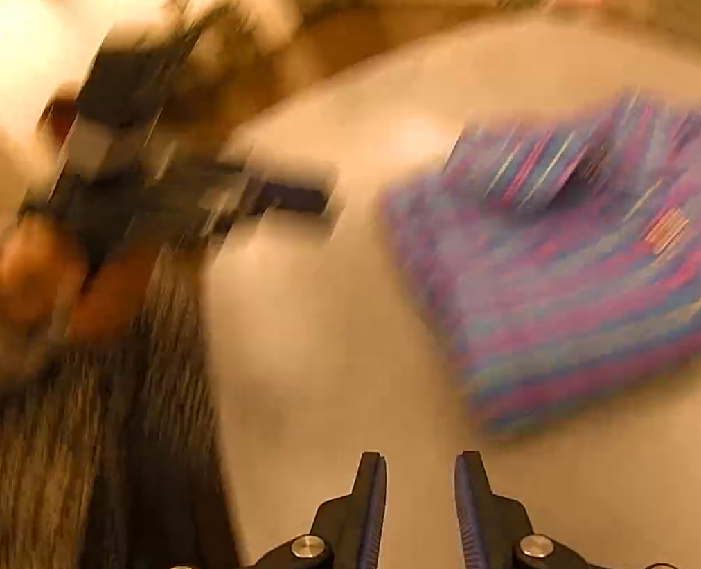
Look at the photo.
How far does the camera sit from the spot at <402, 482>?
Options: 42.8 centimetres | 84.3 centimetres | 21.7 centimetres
21.7 centimetres
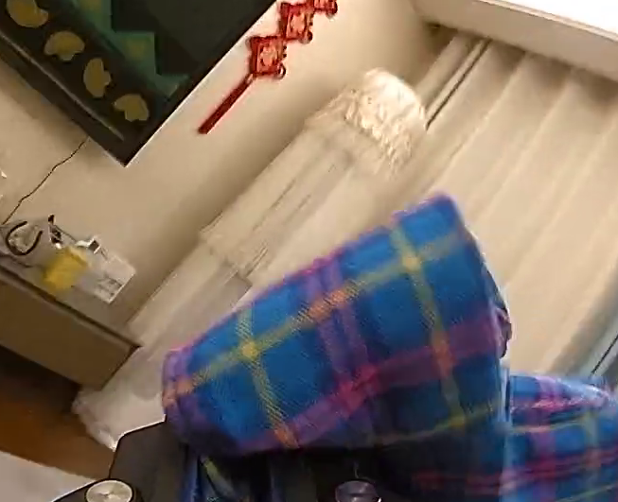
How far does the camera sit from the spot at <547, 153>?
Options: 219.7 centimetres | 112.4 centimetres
219.7 centimetres
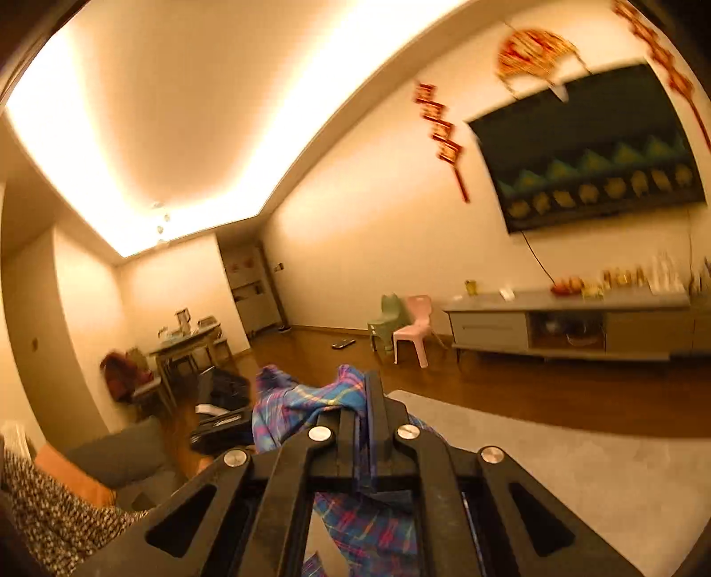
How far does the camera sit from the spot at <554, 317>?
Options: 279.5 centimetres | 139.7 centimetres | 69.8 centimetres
139.7 centimetres
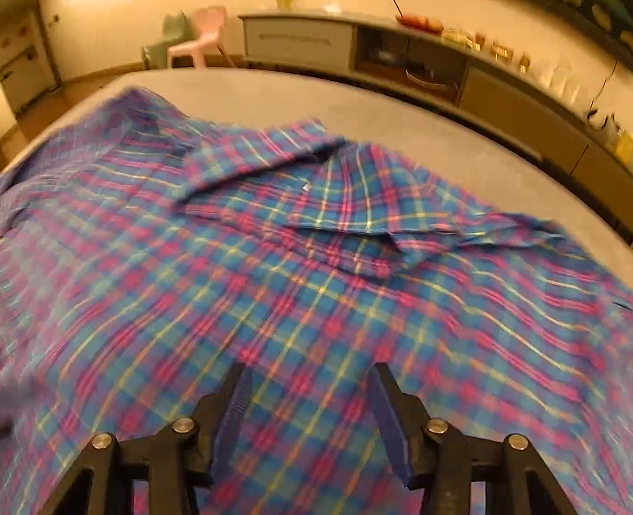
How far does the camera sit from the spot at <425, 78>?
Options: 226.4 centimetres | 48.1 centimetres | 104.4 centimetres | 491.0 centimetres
104.4 centimetres
